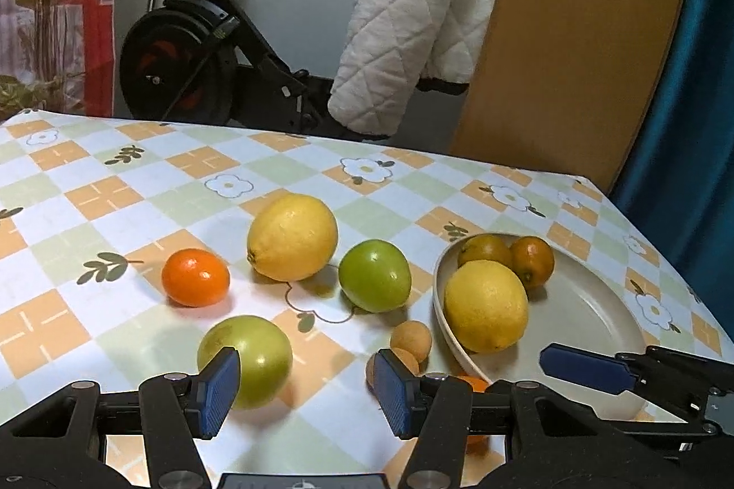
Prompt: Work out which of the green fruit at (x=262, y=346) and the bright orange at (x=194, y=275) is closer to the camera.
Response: The green fruit

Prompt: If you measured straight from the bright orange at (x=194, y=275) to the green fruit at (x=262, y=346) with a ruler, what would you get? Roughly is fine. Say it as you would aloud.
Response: Seven centimetres

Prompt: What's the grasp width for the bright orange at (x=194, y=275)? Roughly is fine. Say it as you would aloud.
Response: Four centimetres

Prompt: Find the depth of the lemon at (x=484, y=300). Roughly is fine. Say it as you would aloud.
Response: Twenty-three centimetres

